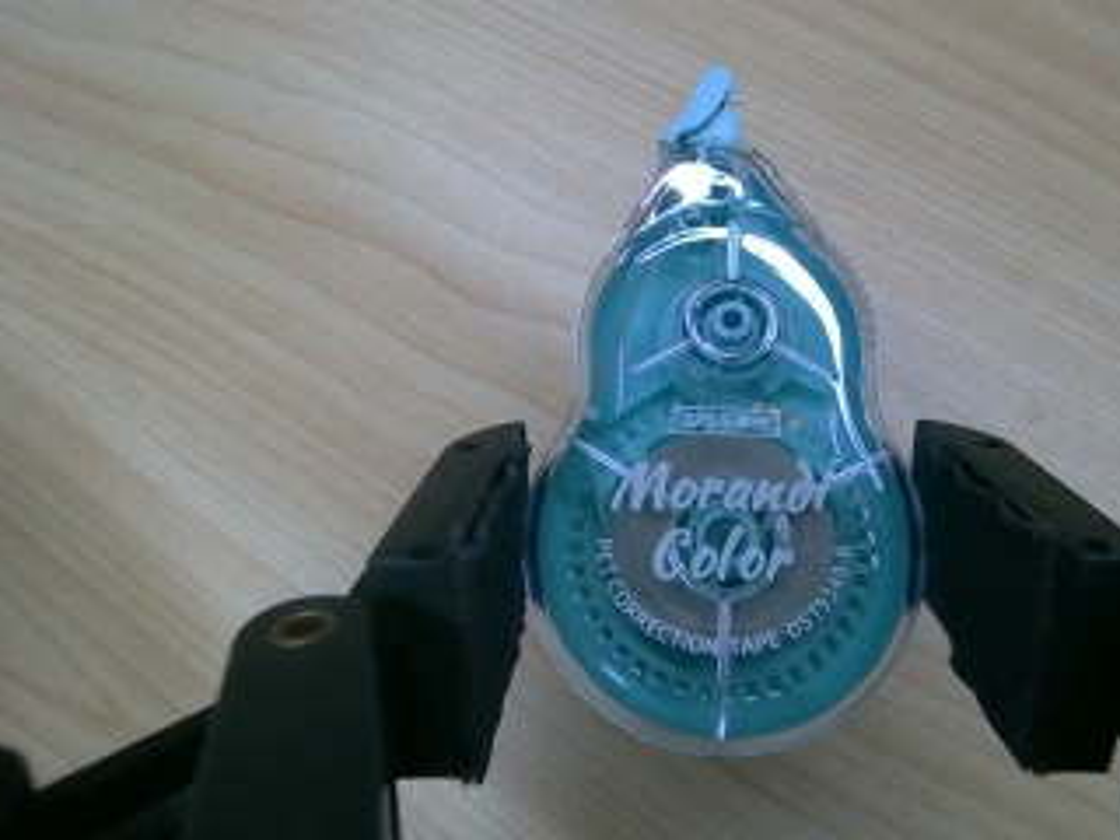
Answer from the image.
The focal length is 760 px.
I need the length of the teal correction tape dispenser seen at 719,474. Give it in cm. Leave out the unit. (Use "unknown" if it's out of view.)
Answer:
6.1
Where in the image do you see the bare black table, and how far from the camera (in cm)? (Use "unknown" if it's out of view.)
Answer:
unknown
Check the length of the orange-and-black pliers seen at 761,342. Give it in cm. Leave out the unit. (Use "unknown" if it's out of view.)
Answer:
unknown
